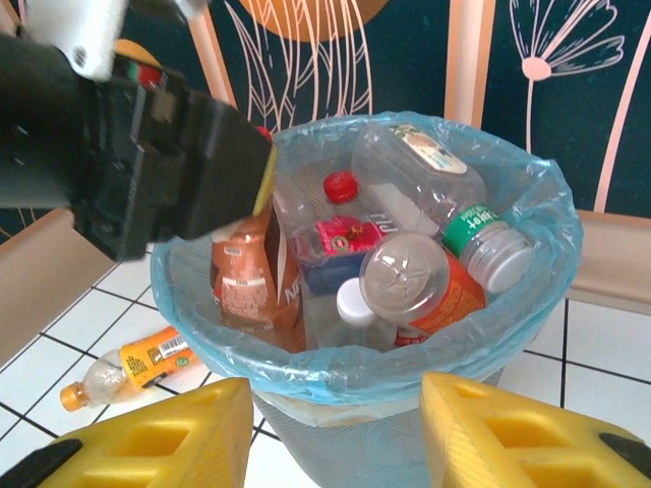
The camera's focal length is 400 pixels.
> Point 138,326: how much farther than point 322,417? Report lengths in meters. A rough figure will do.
Looks like 0.40 metres.
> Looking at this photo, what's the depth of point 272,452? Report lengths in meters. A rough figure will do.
It's roughly 0.43 metres from the lens.
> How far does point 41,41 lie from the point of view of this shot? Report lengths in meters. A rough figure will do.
Its depth is about 0.14 metres.
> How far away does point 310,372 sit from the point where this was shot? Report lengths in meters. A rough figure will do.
0.18 metres or so.
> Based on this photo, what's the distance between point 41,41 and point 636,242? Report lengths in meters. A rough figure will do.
They're about 0.58 metres apart.
